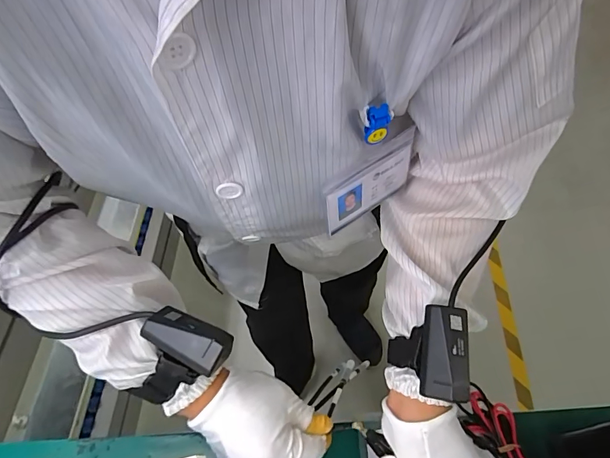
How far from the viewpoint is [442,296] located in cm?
32.3

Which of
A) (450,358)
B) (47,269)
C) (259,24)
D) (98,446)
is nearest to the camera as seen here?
(259,24)

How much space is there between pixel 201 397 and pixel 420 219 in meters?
0.246

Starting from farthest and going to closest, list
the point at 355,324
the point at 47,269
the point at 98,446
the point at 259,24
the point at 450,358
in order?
the point at 355,324 → the point at 98,446 → the point at 47,269 → the point at 450,358 → the point at 259,24

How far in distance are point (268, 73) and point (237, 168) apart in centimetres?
8.4

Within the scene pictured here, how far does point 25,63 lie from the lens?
0.211 meters

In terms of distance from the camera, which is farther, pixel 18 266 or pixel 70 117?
pixel 18 266

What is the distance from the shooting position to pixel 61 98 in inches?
9.19

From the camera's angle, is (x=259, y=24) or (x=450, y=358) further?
(x=450, y=358)

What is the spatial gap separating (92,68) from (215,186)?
11.3 centimetres

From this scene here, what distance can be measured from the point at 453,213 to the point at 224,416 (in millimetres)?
262

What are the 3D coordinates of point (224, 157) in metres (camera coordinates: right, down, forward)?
(-0.055, -0.050, 0.285)

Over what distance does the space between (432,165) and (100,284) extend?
11.86 inches

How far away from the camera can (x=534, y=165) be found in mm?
310

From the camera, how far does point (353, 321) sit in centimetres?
126.7

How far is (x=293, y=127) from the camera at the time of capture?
10.51 inches

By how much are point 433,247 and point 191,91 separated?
0.746ft

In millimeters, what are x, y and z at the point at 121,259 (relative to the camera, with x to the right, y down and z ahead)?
(-162, 27, 373)

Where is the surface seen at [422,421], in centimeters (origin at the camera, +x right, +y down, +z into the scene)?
(9.7, 15.7, 32.3)

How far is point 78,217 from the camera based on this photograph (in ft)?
1.218

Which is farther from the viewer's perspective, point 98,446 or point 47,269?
point 98,446

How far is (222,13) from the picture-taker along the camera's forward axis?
0.663ft

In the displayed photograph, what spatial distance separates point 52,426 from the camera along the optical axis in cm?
89.9
